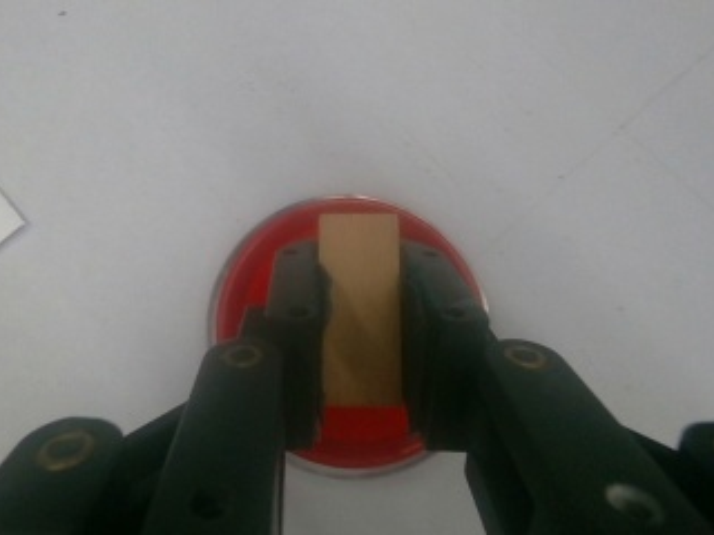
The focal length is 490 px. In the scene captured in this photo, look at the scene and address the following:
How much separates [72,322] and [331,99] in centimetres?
11.3

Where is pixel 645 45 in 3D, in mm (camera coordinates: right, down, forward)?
(114, -88, 201)

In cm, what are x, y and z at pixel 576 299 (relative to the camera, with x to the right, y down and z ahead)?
(7.1, 1.1, 16.4)

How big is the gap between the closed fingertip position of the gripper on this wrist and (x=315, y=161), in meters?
0.068

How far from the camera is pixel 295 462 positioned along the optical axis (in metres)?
0.135

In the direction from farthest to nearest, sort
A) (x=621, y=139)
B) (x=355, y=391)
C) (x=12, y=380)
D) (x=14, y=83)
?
(x=621, y=139) → (x=14, y=83) → (x=12, y=380) → (x=355, y=391)

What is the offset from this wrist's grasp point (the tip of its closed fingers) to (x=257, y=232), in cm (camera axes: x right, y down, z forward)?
(-2.8, -1.6, 2.6)

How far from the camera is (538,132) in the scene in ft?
0.594

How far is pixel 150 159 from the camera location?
0.156 meters

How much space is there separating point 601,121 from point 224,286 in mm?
150

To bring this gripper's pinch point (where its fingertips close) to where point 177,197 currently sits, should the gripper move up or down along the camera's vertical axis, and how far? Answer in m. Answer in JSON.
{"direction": "up", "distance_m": 0.029}

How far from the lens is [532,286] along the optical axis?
6.40 inches

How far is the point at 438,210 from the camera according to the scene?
0.544ft

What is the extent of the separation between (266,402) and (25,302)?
114 millimetres

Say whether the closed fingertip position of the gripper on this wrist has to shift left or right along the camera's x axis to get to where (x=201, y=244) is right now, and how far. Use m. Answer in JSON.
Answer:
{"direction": "left", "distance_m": 0.048}

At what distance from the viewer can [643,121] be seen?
189mm

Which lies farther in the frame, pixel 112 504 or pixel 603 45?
pixel 603 45

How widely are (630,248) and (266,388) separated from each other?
5.94 inches

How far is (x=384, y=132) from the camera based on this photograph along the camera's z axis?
172 mm

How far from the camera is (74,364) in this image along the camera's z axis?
134 mm

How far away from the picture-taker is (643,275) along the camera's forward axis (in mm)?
170

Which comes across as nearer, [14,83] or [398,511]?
[398,511]

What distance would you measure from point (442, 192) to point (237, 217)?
6.9 centimetres

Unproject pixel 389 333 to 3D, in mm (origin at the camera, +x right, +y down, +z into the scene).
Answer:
(6, 13, 95)

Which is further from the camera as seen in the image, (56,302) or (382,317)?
(56,302)

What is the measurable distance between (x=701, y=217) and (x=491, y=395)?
154mm

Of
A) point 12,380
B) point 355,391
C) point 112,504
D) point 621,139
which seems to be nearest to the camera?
point 112,504
